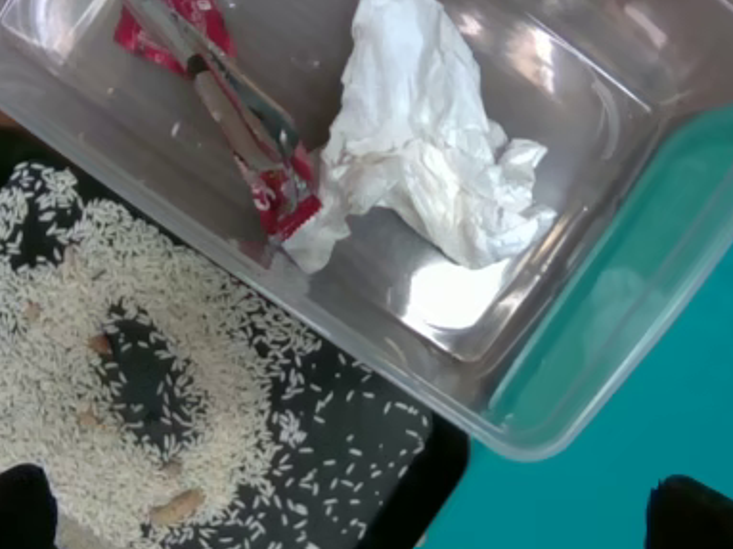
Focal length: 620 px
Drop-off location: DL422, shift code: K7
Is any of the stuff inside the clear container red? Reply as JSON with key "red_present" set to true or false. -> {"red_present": true}
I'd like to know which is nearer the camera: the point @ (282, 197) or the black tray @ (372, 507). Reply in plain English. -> Should be the point @ (282, 197).
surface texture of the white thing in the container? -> crumpled and wrinkled
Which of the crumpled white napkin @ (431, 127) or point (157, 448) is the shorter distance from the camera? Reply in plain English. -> The closer one is the crumpled white napkin @ (431, 127).
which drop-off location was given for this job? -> The drop-off location is DL422.
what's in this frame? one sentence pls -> A clear plastic container holding a crumpled white napkin and red-and-clear wrapper material sits beside a black surface covered in scattered rice-like grains, with a teal surface underneath.
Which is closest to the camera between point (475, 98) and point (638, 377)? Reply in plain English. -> Point (475, 98) is closer to the camera.
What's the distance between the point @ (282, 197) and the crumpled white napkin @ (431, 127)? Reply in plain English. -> About 7.2 cm, straight-line.
